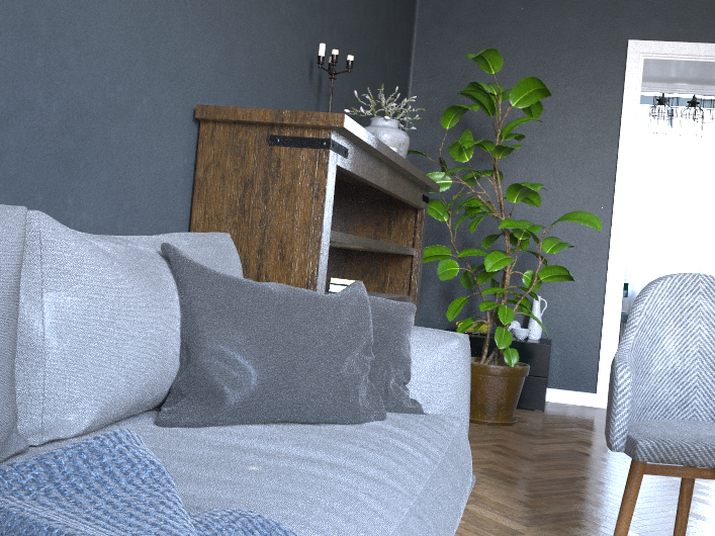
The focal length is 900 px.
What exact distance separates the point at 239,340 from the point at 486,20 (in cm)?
447

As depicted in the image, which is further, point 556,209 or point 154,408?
point 556,209

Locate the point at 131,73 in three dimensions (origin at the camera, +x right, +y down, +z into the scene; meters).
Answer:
(-0.57, -0.49, 2.30)

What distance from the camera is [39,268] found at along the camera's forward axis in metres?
1.48

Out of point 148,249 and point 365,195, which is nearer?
point 148,249

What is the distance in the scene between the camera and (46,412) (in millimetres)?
1484

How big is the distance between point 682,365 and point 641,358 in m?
0.16

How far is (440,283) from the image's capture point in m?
5.74

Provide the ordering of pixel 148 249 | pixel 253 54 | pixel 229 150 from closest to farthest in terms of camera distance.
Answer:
pixel 148 249, pixel 229 150, pixel 253 54

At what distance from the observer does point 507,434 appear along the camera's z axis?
4263 millimetres

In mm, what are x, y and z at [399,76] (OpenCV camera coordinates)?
(263, -1185, 5524)

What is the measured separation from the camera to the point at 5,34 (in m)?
1.80

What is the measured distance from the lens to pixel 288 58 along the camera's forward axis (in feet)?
11.4

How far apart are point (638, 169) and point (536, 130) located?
4.66 m

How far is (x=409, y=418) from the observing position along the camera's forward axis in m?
2.02

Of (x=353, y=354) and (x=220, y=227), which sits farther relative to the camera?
(x=220, y=227)

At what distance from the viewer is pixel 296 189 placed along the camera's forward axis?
2613mm

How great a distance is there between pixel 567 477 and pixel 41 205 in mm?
2285

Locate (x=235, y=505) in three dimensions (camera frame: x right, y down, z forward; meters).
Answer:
(-0.16, 0.31, 1.20)

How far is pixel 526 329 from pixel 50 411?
162 inches

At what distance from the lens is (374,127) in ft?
13.0

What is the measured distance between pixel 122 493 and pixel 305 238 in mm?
1682

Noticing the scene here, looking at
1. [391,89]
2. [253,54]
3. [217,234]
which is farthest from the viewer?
[391,89]
